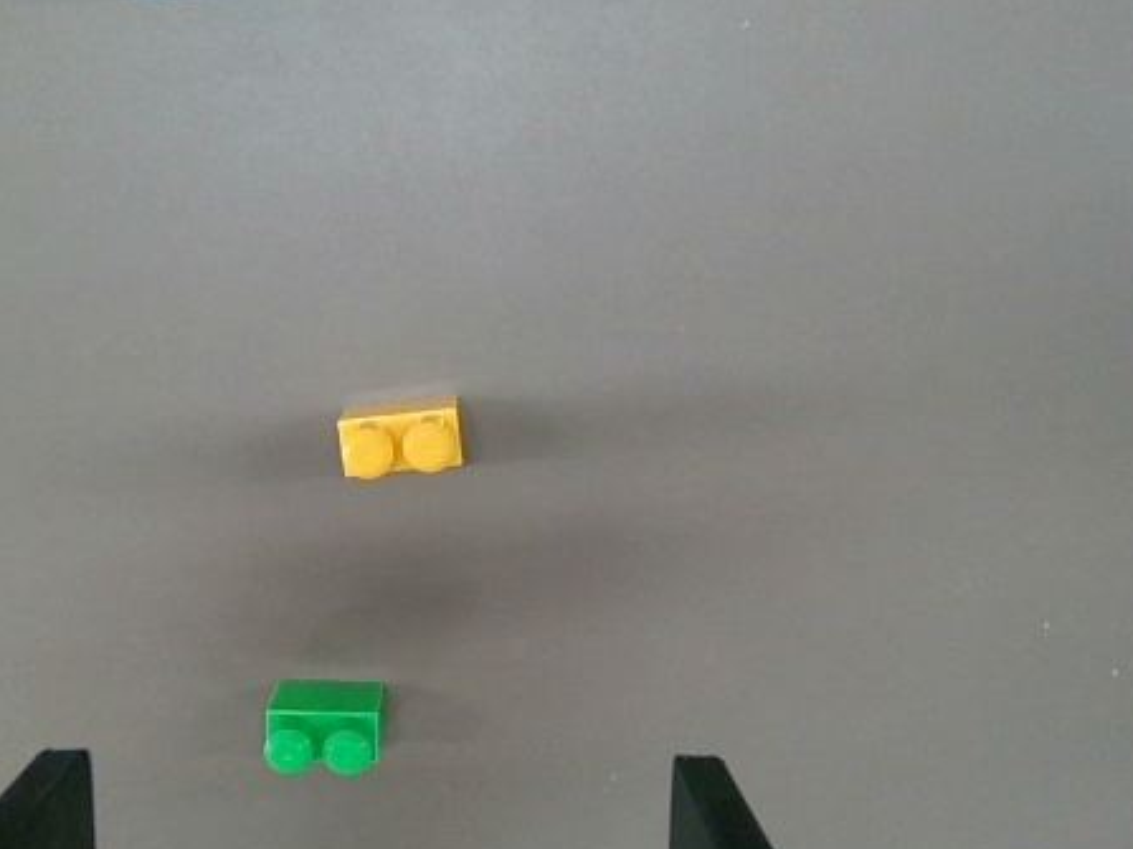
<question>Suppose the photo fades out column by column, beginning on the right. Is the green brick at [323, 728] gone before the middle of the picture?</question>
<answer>no</answer>
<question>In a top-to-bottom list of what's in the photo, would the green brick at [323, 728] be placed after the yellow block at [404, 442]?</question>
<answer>yes</answer>
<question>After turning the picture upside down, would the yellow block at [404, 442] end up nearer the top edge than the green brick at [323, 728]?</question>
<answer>no</answer>
